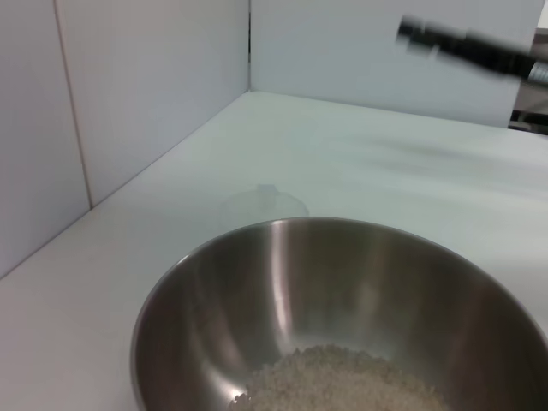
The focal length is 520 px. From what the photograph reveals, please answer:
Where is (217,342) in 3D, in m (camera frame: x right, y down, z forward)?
(-0.034, 0.090, 0.350)

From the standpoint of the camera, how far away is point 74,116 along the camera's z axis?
0.477 m

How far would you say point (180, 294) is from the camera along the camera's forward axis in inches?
12.65

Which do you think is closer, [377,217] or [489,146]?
[377,217]

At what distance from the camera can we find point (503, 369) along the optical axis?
30.5 cm

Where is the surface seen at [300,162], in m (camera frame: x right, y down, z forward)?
(0.039, -0.056, 0.636)

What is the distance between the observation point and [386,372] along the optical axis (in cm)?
36.2

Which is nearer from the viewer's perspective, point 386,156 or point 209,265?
point 209,265

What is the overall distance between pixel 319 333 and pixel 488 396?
11.9 cm

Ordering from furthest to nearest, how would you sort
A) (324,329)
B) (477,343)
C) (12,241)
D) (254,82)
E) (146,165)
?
(254,82), (146,165), (12,241), (324,329), (477,343)

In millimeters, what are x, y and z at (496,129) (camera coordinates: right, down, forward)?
(315, -108, 727)

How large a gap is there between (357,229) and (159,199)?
254 millimetres

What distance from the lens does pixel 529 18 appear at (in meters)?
0.666

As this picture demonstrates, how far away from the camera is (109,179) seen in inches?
21.61

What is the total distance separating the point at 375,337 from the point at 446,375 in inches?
2.14

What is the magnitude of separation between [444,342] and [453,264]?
0.052 metres

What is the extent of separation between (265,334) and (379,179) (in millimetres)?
291

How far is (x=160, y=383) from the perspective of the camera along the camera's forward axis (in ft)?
0.946

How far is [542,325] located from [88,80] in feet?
1.439

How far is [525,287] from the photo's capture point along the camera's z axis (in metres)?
0.449

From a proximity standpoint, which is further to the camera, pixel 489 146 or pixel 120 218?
pixel 489 146

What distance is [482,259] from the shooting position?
1.576 ft

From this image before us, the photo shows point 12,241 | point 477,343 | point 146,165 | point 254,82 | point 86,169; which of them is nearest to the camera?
point 477,343
